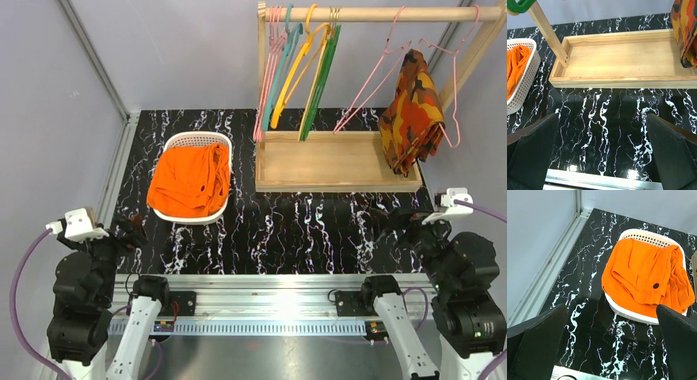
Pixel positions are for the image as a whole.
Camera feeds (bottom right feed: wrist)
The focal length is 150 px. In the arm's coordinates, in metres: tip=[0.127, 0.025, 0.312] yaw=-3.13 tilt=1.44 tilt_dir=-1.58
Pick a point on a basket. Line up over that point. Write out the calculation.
Basket: pixel (636, 316)
Going straight down, the gripper lands at: (595, 356)
Gap right in the picture: about 0.092 m
Gap up in the picture: about 0.084 m
Picture right, in the arm's axes = (cos(yaw), sin(yaw)) = (cos(-3.13), sin(-3.13)) = (-1.000, -0.012)
Picture up, in the arm's axes = (-sin(yaw), cos(yaw)) = (0.012, -1.000)
Move = gap right * picture right + gap up * picture up = 0.092 * (-1.000, -0.012) + 0.084 * (0.012, -1.000) = (-0.091, -0.085) m
New position = tip + move = (0.127, 0.025) + (-0.091, -0.085) = (0.036, -0.060) m
Length of the move = sqrt((-0.091)^2 + (-0.085)^2) = 0.125 m
Lined up to begin with (within 0.02 m)? 0.125 >= 0.02, so no
